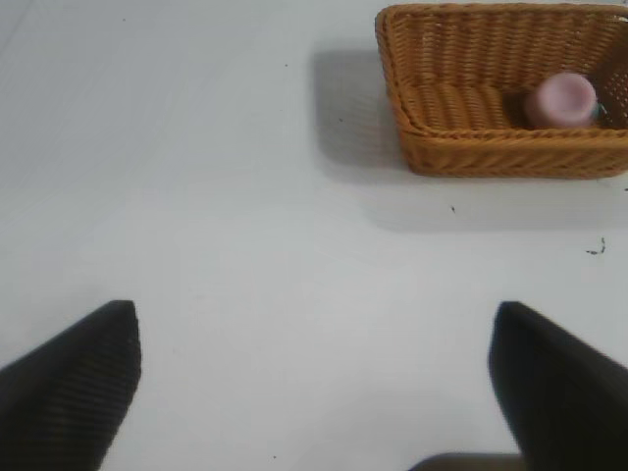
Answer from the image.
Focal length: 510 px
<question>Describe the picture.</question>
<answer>A brown woven basket holding a rounded pink object sits on a pale, lightly marked surface, with dark blurry shapes at the bottom edge.</answer>
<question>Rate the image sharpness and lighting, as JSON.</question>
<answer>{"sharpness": "slightly soft", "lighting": "adequate"}</answer>
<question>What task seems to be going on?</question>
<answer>Possibly picking or placing an item</answer>
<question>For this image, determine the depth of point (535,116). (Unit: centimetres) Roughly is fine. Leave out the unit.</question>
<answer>46</answer>
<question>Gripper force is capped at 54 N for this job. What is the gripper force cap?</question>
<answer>The gripper force is capped at 54 N.</answer>
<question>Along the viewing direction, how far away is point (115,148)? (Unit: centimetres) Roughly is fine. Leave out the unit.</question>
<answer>43</answer>
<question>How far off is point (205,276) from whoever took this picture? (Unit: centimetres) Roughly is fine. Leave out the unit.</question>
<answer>37</answer>
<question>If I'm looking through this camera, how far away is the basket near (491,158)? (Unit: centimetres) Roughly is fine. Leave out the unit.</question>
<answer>40</answer>
